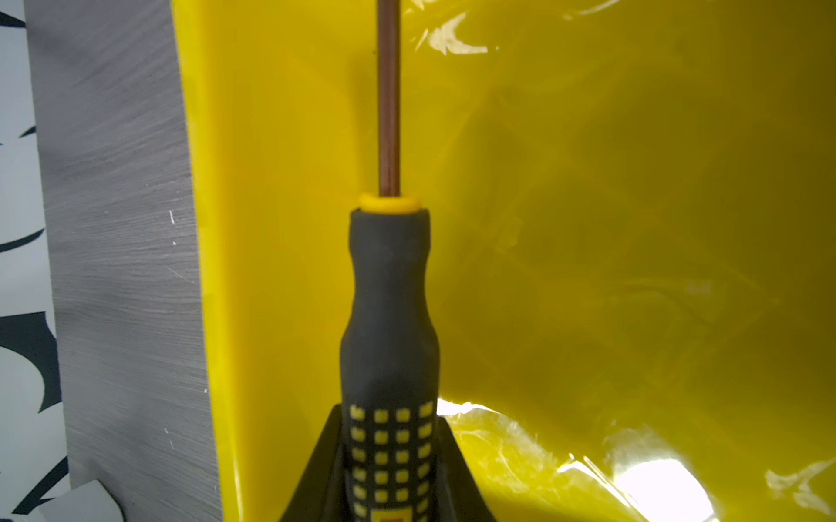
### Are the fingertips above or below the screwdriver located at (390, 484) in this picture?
Above

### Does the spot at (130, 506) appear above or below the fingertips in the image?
Below

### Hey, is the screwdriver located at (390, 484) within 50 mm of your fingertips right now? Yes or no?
Yes

